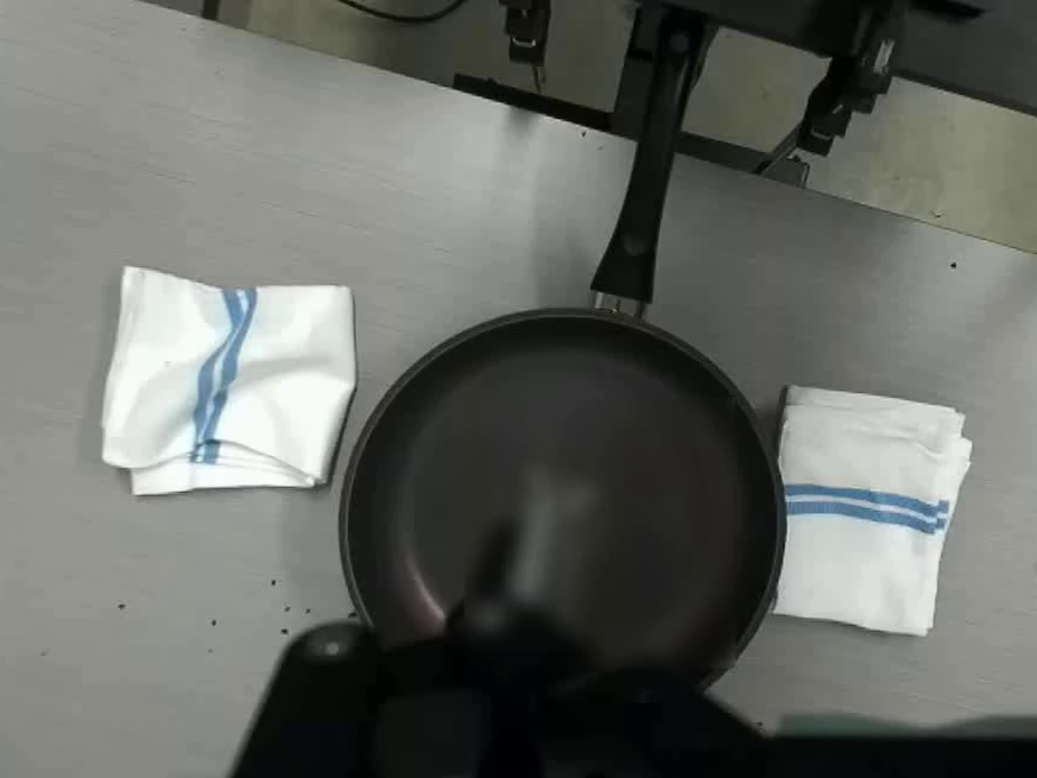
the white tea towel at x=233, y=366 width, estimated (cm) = 16.9
